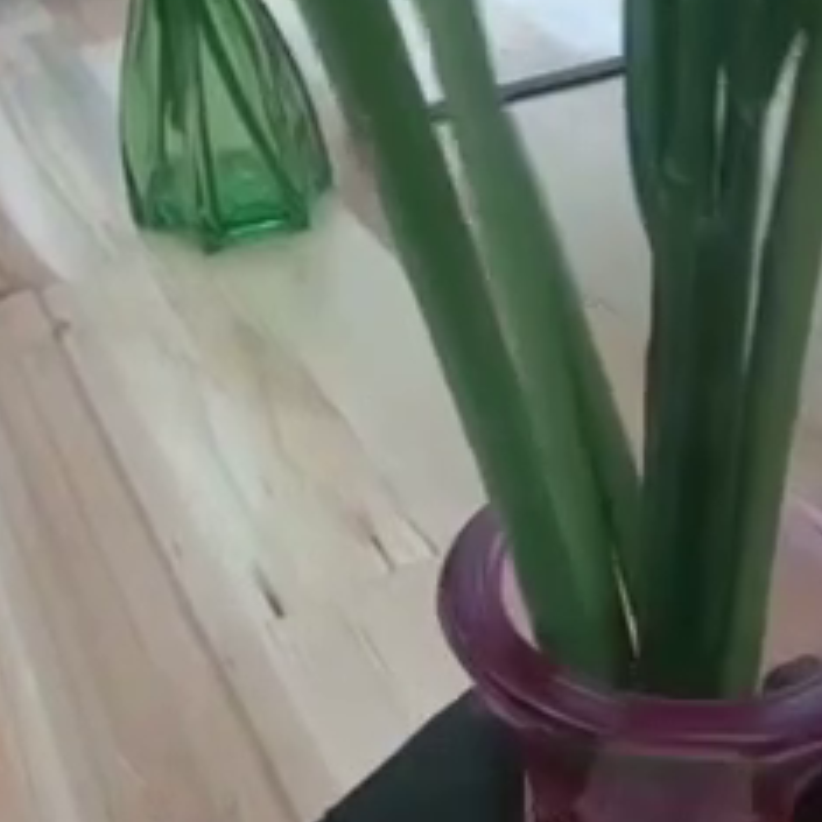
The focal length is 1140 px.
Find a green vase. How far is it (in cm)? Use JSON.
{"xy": [229, 166], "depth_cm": 34.7}
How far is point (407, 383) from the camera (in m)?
0.303
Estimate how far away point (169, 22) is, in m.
0.327
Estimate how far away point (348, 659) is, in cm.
23.5
